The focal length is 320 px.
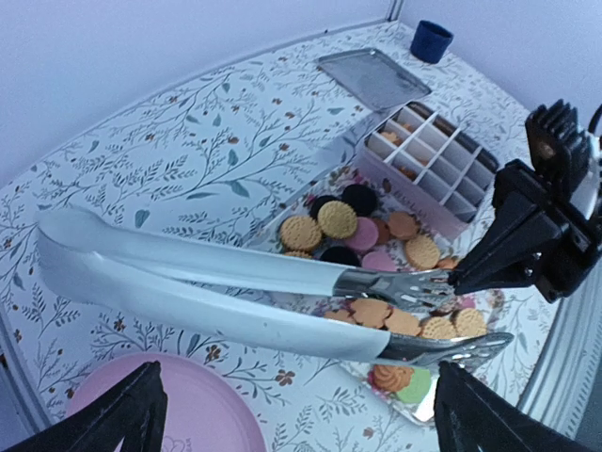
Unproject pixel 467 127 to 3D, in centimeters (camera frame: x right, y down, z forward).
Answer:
(33.6, -18.8, 56.1)

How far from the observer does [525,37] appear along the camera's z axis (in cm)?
59.7

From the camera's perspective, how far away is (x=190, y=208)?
14.90 inches

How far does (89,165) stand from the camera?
0.389 m

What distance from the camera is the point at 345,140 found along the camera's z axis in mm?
479

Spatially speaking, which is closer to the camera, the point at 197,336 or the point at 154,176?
the point at 197,336

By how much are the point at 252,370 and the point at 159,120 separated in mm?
383

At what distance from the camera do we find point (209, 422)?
0.254 m

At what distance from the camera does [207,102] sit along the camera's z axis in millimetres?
484

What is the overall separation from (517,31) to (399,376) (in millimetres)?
872

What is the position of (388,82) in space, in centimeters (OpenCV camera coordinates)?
(18.4, -28.2, 59.1)

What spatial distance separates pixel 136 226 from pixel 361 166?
0.972 feet

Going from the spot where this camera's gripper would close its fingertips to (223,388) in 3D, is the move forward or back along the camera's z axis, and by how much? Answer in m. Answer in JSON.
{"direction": "forward", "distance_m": 0.170}

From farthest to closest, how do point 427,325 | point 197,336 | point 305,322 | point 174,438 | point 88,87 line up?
point 88,87 > point 427,325 > point 197,336 > point 174,438 > point 305,322

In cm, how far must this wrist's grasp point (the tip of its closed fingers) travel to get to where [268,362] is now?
22.6

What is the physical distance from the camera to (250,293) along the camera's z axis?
334 mm

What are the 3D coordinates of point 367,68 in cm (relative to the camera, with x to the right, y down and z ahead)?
(14.4, -32.0, 60.7)

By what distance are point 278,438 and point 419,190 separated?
1.040 feet

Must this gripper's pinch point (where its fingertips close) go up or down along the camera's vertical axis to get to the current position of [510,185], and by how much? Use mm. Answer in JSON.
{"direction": "up", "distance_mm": 79}

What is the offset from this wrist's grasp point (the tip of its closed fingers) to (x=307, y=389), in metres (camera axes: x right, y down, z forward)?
(0.009, 0.114, 0.196)

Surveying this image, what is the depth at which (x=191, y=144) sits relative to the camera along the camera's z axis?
431 millimetres

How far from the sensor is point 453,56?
2.445 feet

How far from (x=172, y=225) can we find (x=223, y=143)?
0.479 feet

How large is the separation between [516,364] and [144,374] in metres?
0.432

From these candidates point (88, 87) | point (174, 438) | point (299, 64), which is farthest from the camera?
point (299, 64)

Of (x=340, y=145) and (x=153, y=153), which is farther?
(x=340, y=145)

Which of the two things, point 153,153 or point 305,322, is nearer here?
point 305,322
